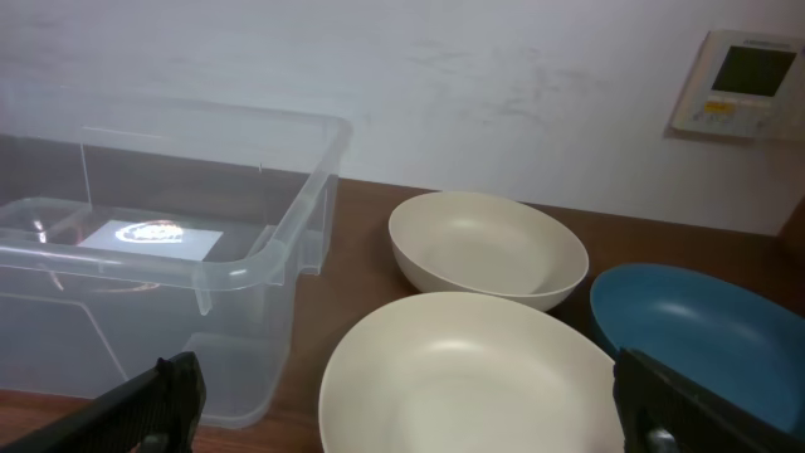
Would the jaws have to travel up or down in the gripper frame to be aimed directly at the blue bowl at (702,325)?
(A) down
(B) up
A
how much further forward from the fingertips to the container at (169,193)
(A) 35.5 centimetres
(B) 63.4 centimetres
A
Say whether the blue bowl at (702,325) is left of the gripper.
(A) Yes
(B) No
B
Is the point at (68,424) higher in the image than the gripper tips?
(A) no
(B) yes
A
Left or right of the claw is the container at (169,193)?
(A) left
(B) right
A
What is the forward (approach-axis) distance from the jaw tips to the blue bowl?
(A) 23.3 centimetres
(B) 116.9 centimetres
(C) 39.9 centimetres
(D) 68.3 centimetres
A
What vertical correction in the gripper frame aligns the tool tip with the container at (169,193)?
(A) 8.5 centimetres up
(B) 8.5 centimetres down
B
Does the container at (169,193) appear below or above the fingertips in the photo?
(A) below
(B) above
B
